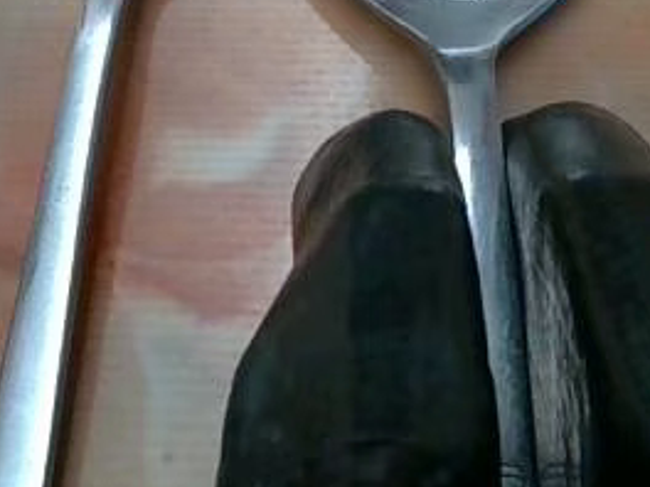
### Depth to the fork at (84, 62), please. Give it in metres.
0.107

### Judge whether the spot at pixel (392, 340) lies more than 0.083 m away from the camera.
Nope

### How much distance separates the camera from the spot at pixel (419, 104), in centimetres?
11.7

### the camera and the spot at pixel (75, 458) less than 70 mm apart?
Nope

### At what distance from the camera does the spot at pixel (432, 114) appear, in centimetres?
11.7

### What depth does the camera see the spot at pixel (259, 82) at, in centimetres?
11.1

